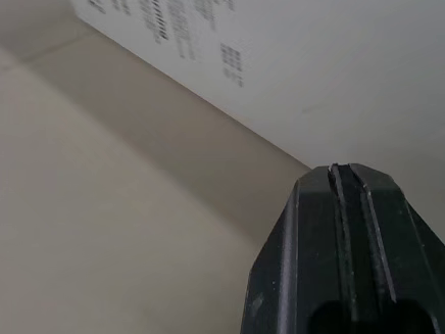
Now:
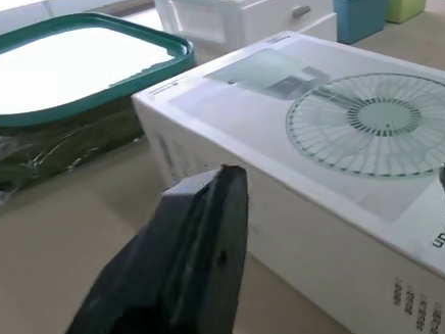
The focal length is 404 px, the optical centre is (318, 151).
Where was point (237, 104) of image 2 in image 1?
out of view
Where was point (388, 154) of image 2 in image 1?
out of view
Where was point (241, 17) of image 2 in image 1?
out of view
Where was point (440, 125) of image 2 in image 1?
out of view
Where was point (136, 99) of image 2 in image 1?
out of view
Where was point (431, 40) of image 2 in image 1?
out of view
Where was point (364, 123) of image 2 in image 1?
out of view
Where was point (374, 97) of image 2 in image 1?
out of view
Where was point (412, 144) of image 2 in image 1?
out of view
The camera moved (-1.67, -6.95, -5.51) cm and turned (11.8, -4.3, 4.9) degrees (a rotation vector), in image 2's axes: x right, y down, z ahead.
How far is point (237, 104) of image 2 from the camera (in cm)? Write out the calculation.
Match in image 1: out of view, so can't triangulate
Depth by eye ≈ 23.9 cm
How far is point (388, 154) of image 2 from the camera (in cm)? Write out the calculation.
Match in image 1: out of view, so can't triangulate
Depth by eye ≈ 19.3 cm
